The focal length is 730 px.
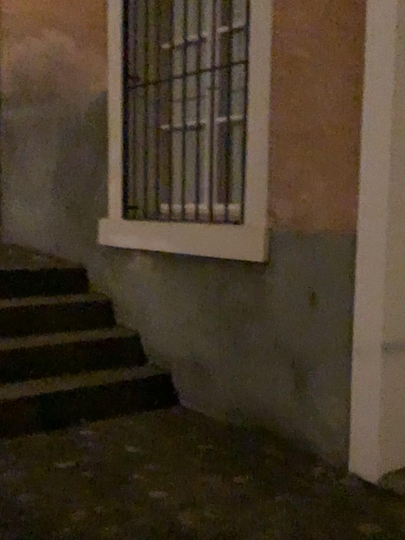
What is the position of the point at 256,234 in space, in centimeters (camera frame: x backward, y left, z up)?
(-314, -23, 15)

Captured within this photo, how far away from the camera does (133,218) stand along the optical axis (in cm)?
411

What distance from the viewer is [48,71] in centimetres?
459

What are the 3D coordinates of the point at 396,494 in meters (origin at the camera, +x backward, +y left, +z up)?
(-2.55, -0.68, -0.79)

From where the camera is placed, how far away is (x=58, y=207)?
4.54 meters

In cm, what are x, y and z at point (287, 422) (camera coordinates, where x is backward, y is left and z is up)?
(-306, -36, -64)

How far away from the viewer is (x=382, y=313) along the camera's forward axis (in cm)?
267

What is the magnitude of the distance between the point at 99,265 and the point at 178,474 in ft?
5.87

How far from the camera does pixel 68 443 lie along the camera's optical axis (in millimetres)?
3039

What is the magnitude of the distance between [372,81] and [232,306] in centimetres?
119

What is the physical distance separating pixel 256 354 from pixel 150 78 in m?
1.73

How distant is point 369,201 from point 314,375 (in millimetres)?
732

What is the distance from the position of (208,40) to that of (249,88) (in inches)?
27.9

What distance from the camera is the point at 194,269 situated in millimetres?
3516

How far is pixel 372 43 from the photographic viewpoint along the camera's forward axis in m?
2.58

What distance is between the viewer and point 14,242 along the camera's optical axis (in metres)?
4.73

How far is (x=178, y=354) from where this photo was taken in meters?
3.67
